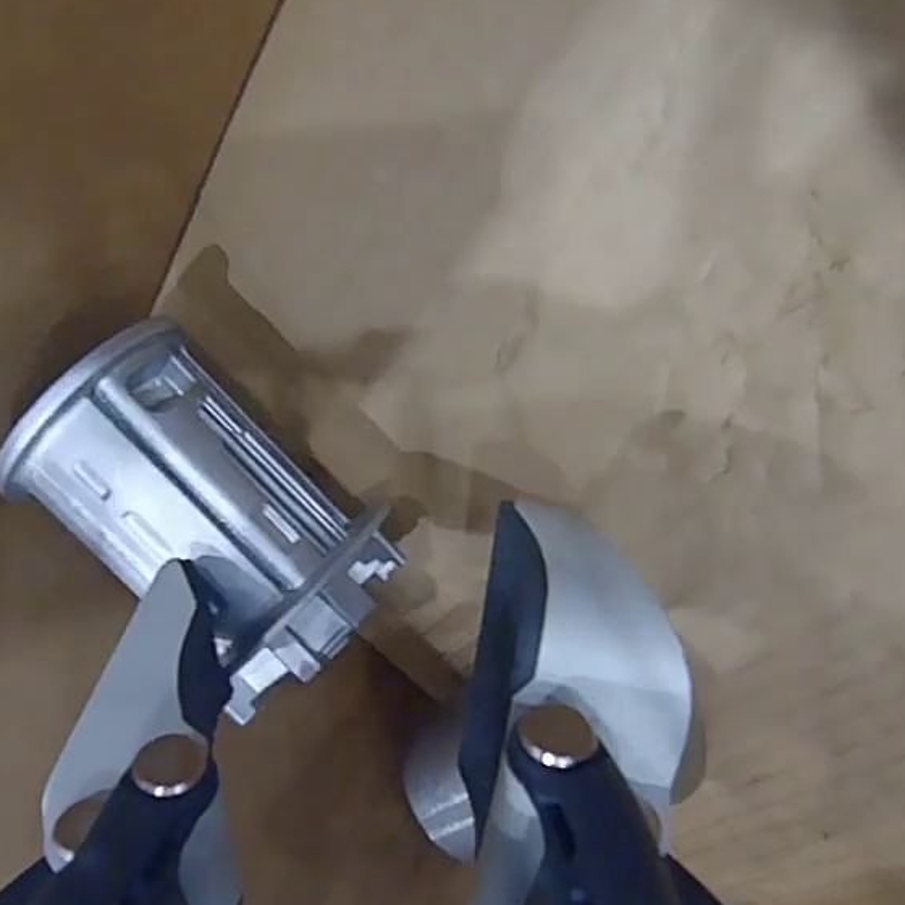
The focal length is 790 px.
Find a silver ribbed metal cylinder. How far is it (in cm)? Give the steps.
Position in the image: (188, 477)
Edges: (128, 587), (271, 438)
Apparent size = sqrt((271 - 128)^2 + (587 - 438)^2) = 207 px
True size ≈ 3.6 cm
Depth = focal length * true size / apparent size = 790 * 3.6 / 207 = 13.7 cm
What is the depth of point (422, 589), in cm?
17.6
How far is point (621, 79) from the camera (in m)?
0.106
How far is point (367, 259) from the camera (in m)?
0.137
